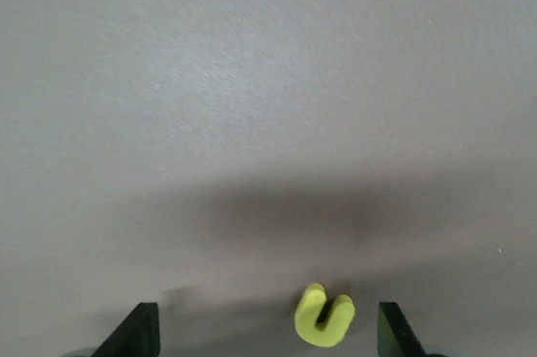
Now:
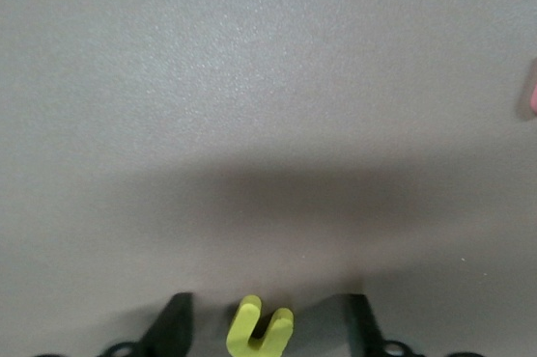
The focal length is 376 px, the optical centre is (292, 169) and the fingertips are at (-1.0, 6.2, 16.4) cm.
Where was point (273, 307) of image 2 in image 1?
[335, 293]
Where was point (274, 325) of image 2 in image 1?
[336, 310]
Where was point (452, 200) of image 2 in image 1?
[477, 202]
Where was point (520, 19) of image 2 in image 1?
out of view
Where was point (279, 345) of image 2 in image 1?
[342, 328]
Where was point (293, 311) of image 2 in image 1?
[351, 297]
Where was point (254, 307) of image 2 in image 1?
[320, 292]
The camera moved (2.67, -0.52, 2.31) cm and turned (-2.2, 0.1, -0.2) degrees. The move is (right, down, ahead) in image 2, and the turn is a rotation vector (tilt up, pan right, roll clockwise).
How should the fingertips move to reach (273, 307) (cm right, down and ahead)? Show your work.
Match in image 1: (335, 293)
Lens distortion: small
Without the rotation = (335, 293) rotated by (2.2, -0.1, 0.2) degrees = (333, 277)
Shift in x = 333 - 273 = 60 px
Pixels from centre = 333 - 292 = 41 px
Depth = (focal length × move right - pixels from centre × move ahead) / shift = (376 × 2.67 - 41 × 2.31) / 60 = (1003.92 - 94.71) / 60 = 909.21 / 60 = 15.2 cm
Right of the camera = (x - centre x) × depth / focal length = (273 - 292) × 15.2 / 376 = -0.8 cm
Down from the camera = (y - centre y) × depth / focal length = (307 - 169) × 15.2 / 376 = 5.6 cm
From the fingertips = (right, down, depth) - fingertips = (-0.8, 5.6, 15.2) - (-1.0, 6.2, 16.4) = (0.2, -0.6, -1.2) cm
Between the fingers? yes
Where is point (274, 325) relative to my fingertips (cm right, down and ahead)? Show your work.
Match in image 1: (336, 310)
Lens distortion: small
Without the rotation = (336, 310) rotated by (2.2, -0.1, 0.2) degrees = (334, 294)
Shift in x = 334 - 274 = 60 px
Pixels from centre = 334 - 292 = 42 px
Depth = (focal length × move right - pixels from centre × move ahead) / shift = (376 × 2.67 - 42 × 2.31) / 60 = (1003.92 - 97.02) / 60 = 906.9 / 60 = 15.1 cm
Right of the camera = (x - centre x) × depth / focal length = (274 - 292) × 15.1 / 376 = -0.7 cm
Down from the camera = (y - centre y) × depth / focal length = (325 - 169) × 15.1 / 376 = 6.3 cm
From the fingertips = (right, down, depth) - fingertips = (-0.7, 6.3, 15.1) - (-1.0, 6.2, 16.4) = (0.3, 0.1, -1.3) cm
Between the fingers? yes
